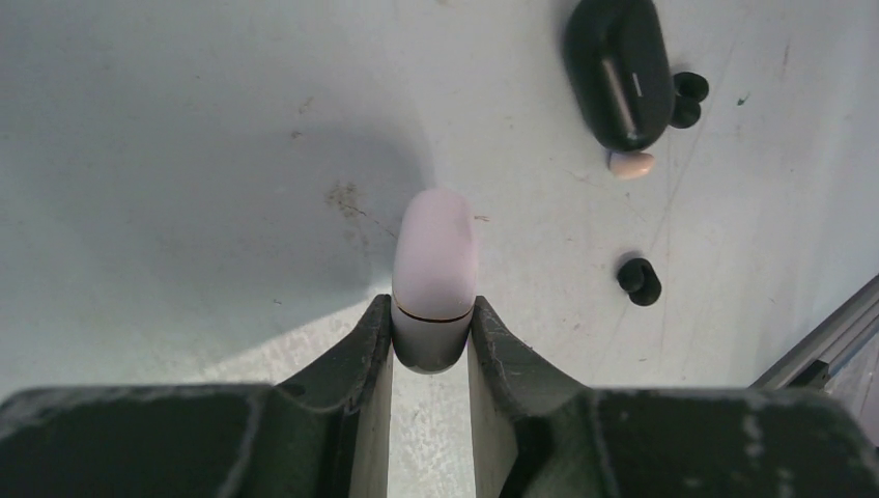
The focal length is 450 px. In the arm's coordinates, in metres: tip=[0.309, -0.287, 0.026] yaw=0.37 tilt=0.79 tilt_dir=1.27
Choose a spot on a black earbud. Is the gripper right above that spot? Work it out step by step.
Black earbud: pixel (635, 275)
Going straight down, the gripper lands at: (409, 285)
Error right in the image ≈ 0.126 m
Error up in the image ≈ -0.019 m, after correcting for the viewing angle (in raw pixels, the point is above the landing spot)
Image right, in the arm's axes = (cos(yaw), sin(yaw)) = (cos(0.37), sin(0.37)) = (0.932, 0.362)
Image up, in the arm's axes = (-sin(yaw), cos(yaw)) = (-0.362, 0.932)
Move = error right × image right + error up × image up = 0.126 × (0.932, 0.362) + (-0.019) × (-0.362, 0.932) = (0.124, 0.028) m
Target = tip + move = (0.309, -0.287) + (0.124, 0.028) = (0.433, -0.259) m
Distance to move = √(0.124² + 0.028²) = 0.127 m
Lined up (within 0.02 m)? 0.127 ≥ 0.02, so no
